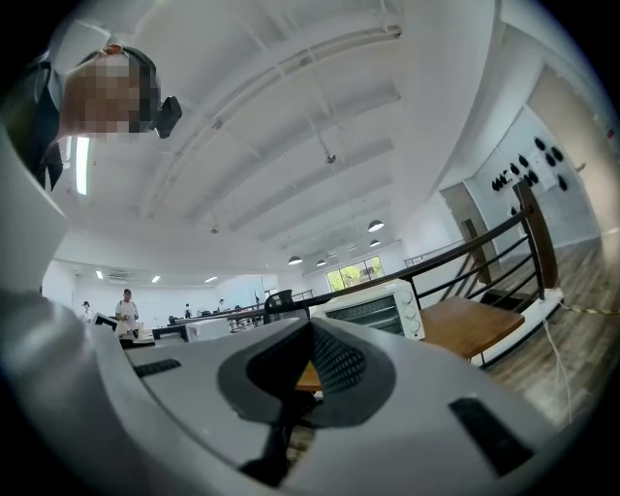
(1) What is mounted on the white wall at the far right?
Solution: A group of dark, rounded objects is mounted on the wall.
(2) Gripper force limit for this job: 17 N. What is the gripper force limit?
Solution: 17 N
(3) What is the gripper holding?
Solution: The gripper does not appear to be holding anything.
(4) Estimate the distance between the camera and the spot at pixel x=300, y=150. I need it in m.
Solution: 2.69 m
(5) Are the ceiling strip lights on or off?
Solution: The strip lights on the ceiling are on.
